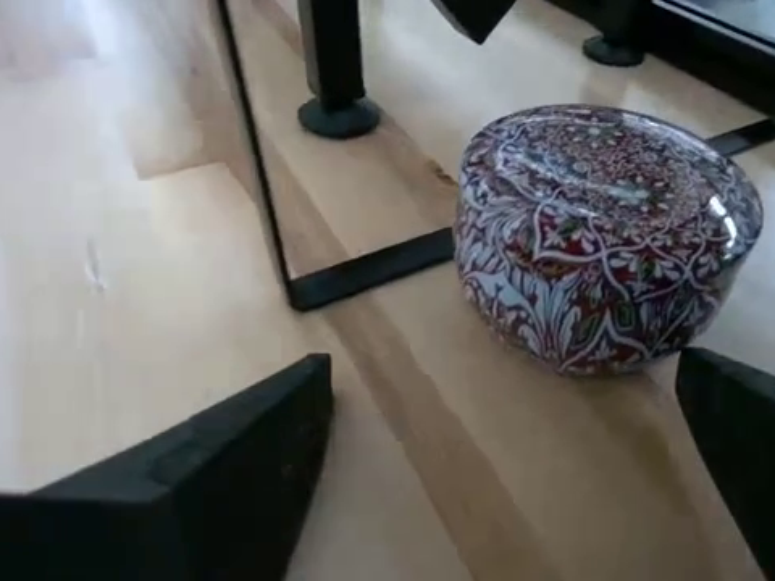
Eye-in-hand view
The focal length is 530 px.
- the round tin at 607,234 horizontal offset from tool tip: 15 millimetres right
- the round tin at 607,234 camera distance: 90 millimetres
- gripper line to the round tin at 607,234, vertical (wrist cam): 33 millimetres up
